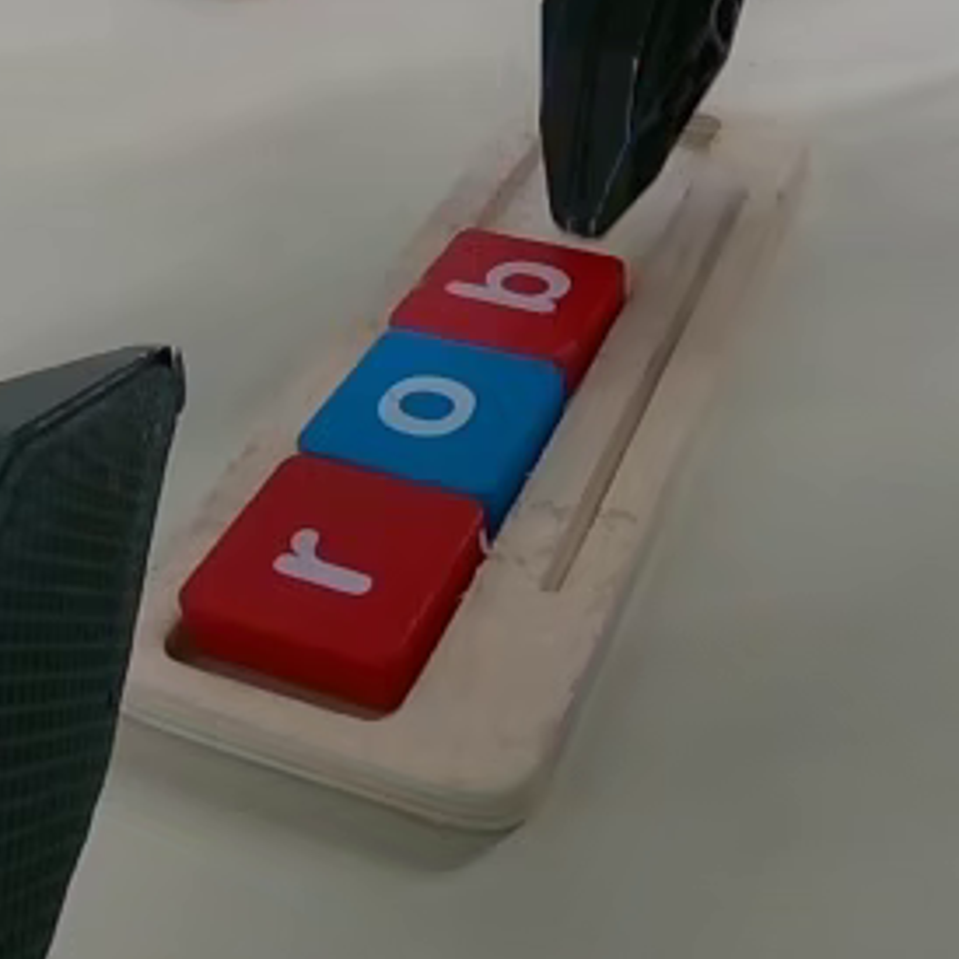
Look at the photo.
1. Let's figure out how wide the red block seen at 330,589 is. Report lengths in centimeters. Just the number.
3.3
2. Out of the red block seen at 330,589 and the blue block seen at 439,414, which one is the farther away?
blue block
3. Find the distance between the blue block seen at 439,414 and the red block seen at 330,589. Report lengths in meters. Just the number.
0.037
